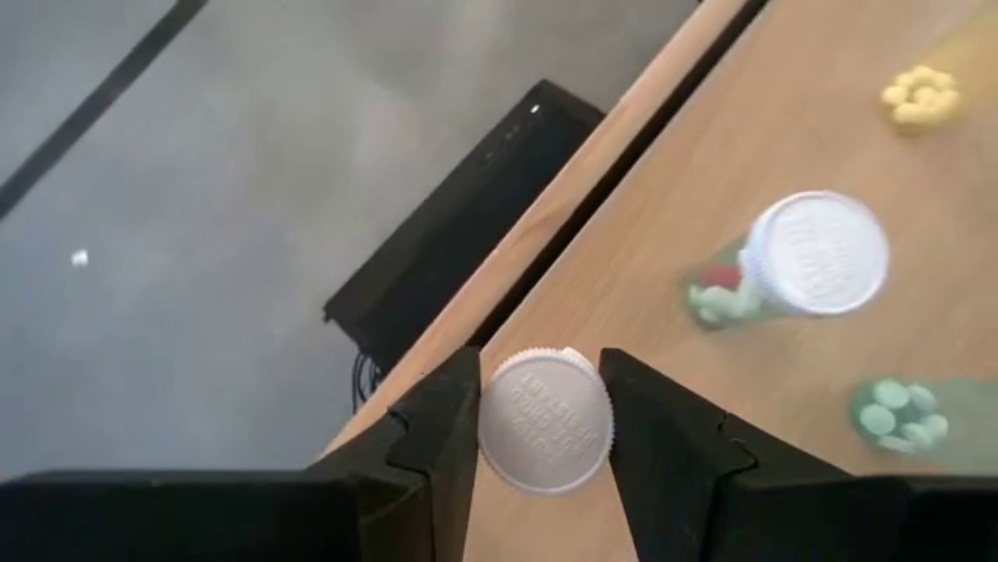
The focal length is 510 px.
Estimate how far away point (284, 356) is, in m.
1.136
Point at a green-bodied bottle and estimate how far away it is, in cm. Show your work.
Position in the image: (788, 273)
Edges: (778, 203), (790, 316)
Span in pixels = sqrt((790 - 778)**2 + (316 - 203)**2) = 114 px
Physical span ~ 2.3 cm
Depth = focal length * physical span / span in pixels = 510 * 2.3 / 114 = 10.3 cm
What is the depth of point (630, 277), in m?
0.163
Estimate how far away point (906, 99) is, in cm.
16.0
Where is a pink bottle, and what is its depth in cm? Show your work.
Position in the image: (545, 420)
Edges: (545, 348), (545, 494)
Span in pixels = 494 - 348 = 146 px
Physical span ~ 2.6 cm
Depth = focal length * physical span / span in pixels = 510 * 2.6 / 146 = 9.1 cm
